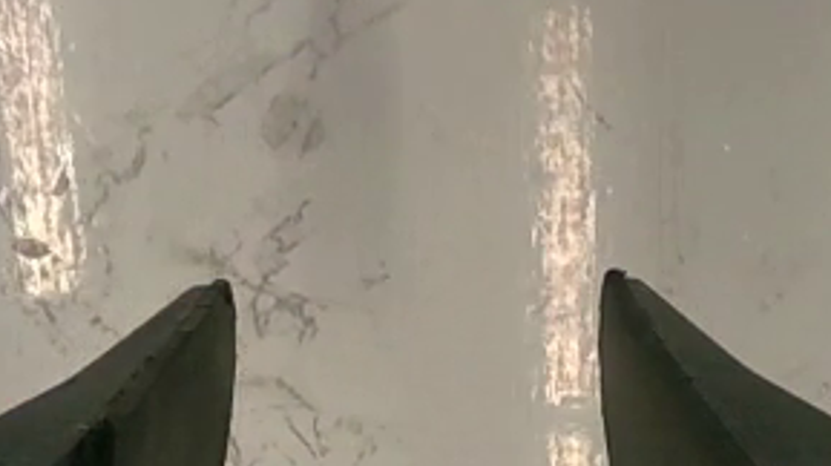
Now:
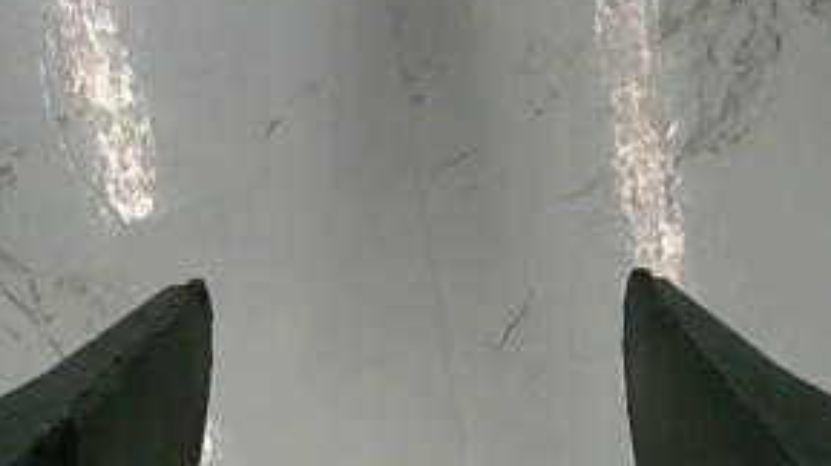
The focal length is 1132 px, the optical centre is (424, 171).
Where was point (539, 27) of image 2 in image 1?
[775, 238]
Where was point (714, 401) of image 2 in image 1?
on the gripper
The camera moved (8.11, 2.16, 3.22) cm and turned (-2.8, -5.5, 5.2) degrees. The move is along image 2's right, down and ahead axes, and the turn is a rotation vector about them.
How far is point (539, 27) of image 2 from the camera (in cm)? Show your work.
Same point in image 1: (775, 238)
Lens distortion: small
With the camera's turn undone = (775, 238) rotated by (2.8, 5.5, -5.2) degrees = (900, 146)
Disparity in x = 900 − 539 = 361 px
Pixels from centre = 900 − 424 = 476 px
Depth = (focal length × move right − pixels from centre × move ahead) ÷ disparity = (1132 × 8.11 − 476 × 3.22) ÷ 361 = (9180.52 − 1532.72) ÷ 361 = 7647.8 ÷ 361 = 21.2 cm
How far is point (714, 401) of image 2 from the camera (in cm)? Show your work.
Same point in image 1: it moves with the camera, so can't triangulate
Estimated depth ≈ 10.6 cm
